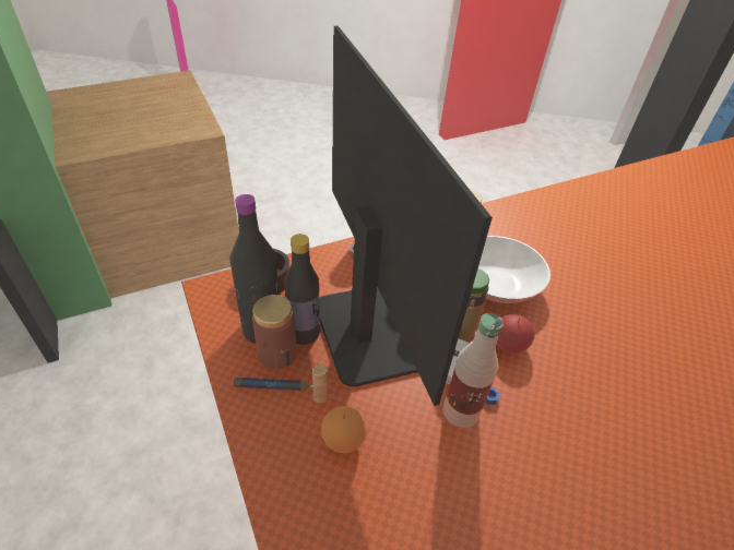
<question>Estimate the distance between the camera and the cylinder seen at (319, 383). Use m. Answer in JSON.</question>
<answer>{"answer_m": 0.829}</answer>
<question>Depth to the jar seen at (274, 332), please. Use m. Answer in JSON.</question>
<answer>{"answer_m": 0.836}</answer>
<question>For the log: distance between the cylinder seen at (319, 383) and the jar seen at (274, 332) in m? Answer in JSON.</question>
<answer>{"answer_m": 0.110}</answer>
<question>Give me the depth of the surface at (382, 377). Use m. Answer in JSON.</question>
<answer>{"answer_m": 0.906}</answer>
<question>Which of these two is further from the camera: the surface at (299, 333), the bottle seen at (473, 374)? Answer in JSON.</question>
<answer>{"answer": "surface at (299, 333)"}</answer>
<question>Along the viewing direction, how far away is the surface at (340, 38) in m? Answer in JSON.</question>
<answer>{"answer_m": 0.811}</answer>
